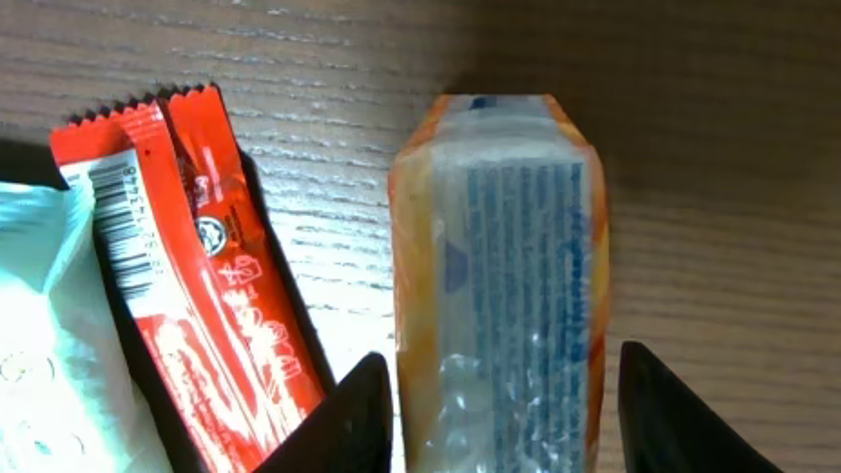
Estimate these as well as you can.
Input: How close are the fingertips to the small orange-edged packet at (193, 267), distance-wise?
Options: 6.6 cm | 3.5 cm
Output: 6.6 cm
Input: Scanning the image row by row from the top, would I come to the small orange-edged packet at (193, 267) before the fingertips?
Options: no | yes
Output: yes
